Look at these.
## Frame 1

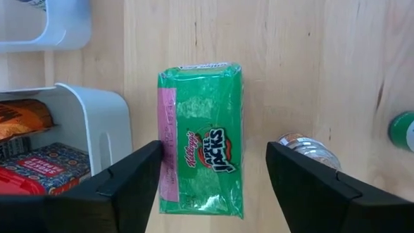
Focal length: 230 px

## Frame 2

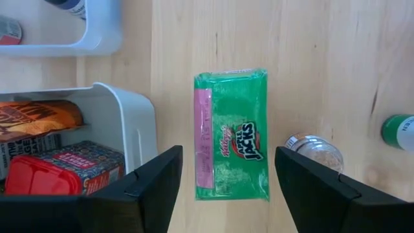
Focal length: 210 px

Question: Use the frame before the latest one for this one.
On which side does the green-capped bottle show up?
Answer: Right

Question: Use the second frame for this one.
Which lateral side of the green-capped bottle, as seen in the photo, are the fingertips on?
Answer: Left

